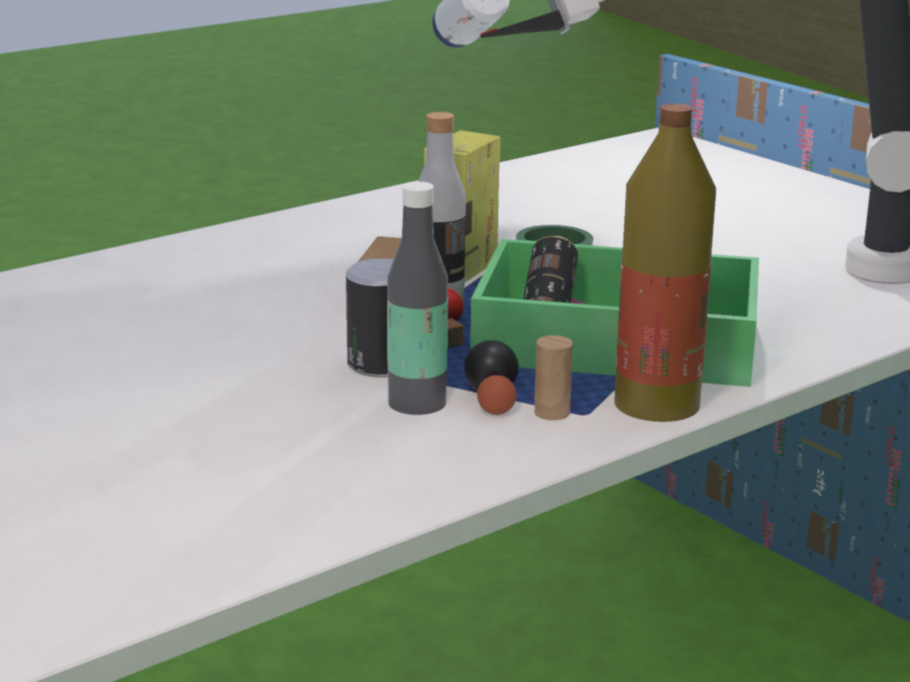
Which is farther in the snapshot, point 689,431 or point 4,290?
point 4,290

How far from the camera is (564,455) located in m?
1.534

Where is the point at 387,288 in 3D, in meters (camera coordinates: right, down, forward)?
(-0.070, -0.055, 1.656)

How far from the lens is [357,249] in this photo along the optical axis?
207.3cm

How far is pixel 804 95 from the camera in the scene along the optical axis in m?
2.396

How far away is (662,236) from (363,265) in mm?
338

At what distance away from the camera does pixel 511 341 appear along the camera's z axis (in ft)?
5.635

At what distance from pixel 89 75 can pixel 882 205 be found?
426.2 centimetres

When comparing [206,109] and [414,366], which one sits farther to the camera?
[206,109]

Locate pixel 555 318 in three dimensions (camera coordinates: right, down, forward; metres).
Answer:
(0.107, -0.024, 1.698)

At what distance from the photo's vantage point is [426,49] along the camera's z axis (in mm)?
6196

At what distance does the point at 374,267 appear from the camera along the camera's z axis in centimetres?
169.1

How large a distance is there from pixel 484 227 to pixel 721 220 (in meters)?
0.394

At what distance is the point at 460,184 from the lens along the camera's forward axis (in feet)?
5.987

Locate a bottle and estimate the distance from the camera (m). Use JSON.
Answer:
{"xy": [665, 275], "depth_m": 1.546}

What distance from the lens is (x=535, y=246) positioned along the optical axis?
5.966ft

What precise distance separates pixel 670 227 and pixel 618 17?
5458 mm

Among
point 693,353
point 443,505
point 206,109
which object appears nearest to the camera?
point 443,505
